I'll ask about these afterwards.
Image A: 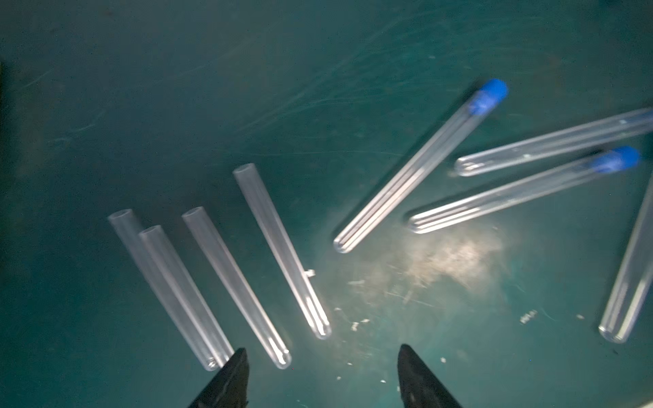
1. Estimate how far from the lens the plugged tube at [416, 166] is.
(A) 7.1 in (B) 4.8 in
A
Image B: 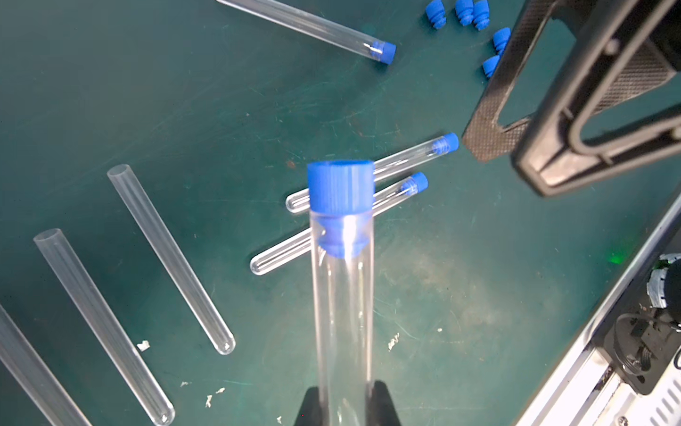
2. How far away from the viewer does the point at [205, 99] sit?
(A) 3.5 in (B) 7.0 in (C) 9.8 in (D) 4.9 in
C
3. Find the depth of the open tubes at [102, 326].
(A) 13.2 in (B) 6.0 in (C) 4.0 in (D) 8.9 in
D
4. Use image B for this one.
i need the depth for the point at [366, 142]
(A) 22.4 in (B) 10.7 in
B
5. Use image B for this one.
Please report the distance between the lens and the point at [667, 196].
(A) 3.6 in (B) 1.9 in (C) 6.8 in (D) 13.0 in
D
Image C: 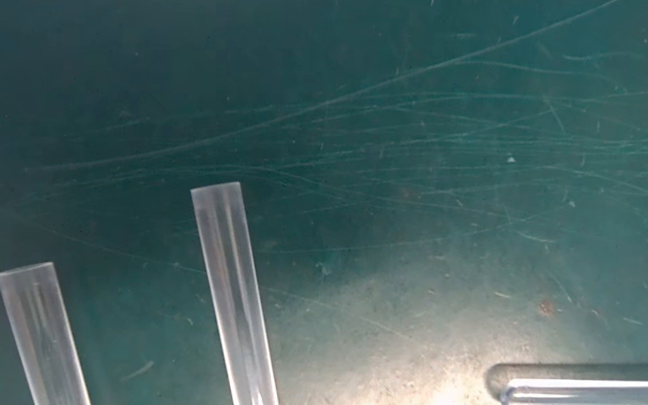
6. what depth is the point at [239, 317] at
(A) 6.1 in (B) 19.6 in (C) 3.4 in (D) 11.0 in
A
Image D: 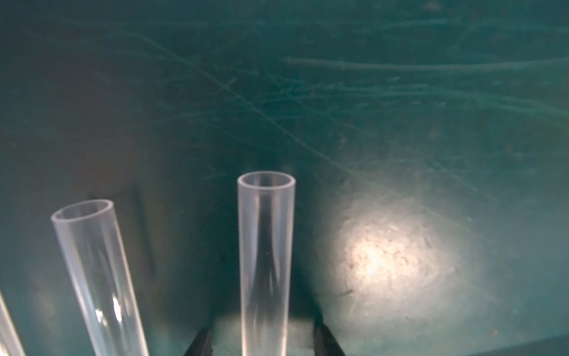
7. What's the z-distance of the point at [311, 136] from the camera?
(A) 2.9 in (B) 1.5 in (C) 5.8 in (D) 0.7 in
A
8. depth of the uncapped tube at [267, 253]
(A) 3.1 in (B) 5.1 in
A
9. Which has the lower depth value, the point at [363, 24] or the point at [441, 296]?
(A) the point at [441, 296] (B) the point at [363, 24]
B
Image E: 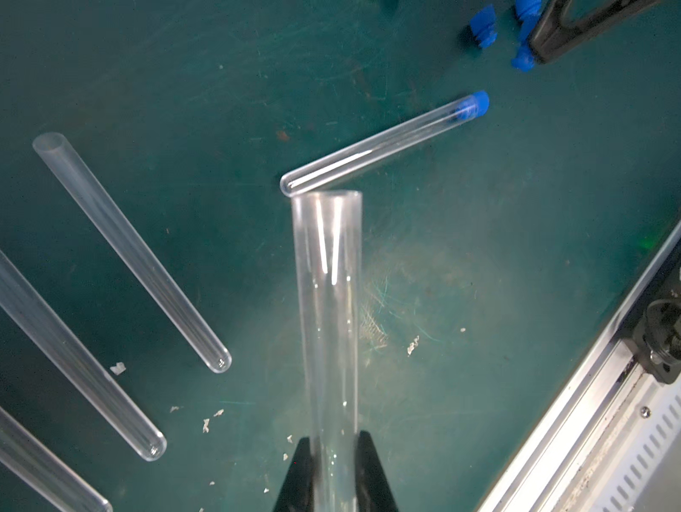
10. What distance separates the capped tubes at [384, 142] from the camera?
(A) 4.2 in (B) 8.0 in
B
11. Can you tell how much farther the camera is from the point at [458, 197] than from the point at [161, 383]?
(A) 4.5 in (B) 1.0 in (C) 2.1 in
C
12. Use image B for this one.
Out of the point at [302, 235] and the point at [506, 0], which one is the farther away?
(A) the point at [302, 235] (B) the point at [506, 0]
B
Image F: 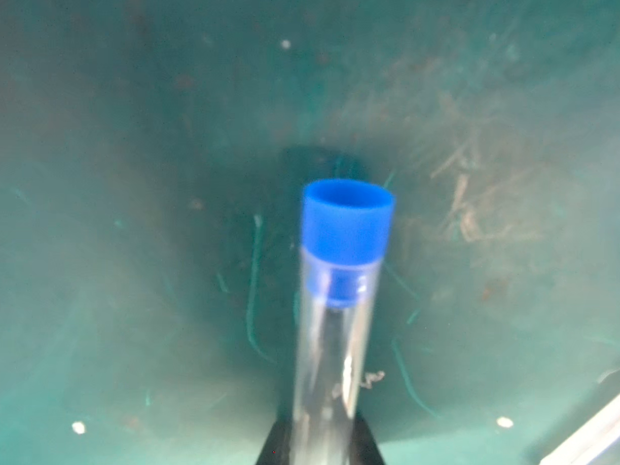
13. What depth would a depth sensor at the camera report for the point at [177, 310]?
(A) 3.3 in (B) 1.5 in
A
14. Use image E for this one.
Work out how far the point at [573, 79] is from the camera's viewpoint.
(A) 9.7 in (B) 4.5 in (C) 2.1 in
A
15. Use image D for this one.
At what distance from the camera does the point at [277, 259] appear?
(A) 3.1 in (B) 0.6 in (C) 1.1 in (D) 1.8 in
A
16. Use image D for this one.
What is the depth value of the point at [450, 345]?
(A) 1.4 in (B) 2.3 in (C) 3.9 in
C
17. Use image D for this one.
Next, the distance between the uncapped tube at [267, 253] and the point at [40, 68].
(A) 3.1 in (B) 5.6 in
A
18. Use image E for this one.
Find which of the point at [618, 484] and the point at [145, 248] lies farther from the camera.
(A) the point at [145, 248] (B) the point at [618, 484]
B
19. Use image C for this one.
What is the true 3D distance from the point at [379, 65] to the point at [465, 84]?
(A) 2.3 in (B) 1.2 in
B
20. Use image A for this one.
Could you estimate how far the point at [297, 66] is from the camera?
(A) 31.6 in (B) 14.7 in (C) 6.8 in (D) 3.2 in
C
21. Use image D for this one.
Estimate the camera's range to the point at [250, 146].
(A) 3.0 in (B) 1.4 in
A
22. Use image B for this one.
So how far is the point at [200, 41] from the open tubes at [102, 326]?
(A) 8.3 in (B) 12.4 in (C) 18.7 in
A
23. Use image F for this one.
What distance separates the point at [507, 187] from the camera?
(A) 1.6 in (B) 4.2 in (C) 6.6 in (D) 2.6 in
D
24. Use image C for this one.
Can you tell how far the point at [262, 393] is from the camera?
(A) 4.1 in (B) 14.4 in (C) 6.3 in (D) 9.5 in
C
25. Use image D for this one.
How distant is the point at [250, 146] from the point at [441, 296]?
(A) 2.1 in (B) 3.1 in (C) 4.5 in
B
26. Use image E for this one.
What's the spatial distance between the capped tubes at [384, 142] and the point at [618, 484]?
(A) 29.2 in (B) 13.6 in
B
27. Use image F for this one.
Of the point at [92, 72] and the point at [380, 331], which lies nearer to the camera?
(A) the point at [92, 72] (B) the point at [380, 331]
A
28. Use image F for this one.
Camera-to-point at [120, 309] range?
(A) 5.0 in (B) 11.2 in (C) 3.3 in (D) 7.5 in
C
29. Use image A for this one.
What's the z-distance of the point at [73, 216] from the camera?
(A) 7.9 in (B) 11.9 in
A
